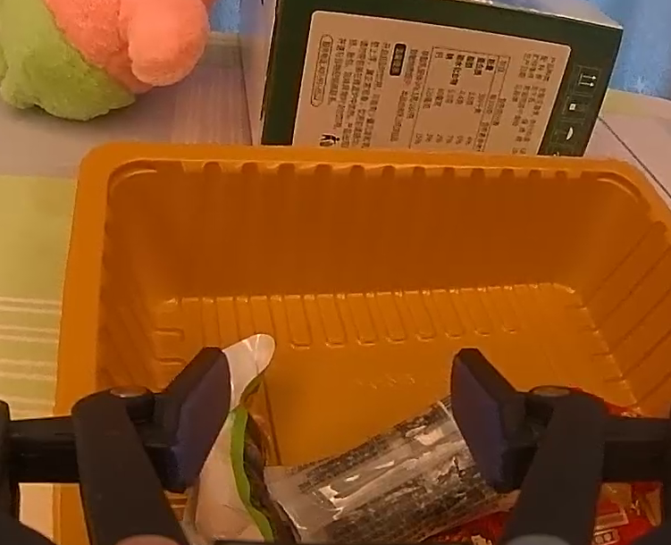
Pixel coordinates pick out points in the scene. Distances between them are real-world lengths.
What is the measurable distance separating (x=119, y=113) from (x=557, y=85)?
0.28 metres

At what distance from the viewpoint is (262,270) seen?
0.30 metres

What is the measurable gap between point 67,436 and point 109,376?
4.23 inches

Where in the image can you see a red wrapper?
[616,529]

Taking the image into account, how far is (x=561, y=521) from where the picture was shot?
68 mm

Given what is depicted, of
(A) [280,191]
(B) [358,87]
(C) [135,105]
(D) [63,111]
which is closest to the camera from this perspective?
(A) [280,191]

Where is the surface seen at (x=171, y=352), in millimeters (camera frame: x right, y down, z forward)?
(-69, 34, 274)

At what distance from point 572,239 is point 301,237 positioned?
142mm

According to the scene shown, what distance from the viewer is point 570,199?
0.32 meters

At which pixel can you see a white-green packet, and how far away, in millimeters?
(232, 457), 212 millimeters

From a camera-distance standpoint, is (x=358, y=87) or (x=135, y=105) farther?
(x=135, y=105)

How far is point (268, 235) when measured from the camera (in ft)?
0.94

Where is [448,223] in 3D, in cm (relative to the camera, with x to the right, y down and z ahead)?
(5.2, -2.2, 30.7)

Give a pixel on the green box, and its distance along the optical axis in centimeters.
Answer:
[433,73], 34.5 centimeters

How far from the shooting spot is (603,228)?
0.32 meters

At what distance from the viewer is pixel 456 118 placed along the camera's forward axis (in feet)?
1.19

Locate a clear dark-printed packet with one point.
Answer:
(389, 475)

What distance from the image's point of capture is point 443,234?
0.31 metres

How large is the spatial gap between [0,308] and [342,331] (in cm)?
15.5

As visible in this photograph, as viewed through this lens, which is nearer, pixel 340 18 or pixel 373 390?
pixel 373 390

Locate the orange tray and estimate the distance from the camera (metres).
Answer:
(362, 207), 0.291 metres

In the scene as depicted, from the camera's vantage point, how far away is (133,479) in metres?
0.08
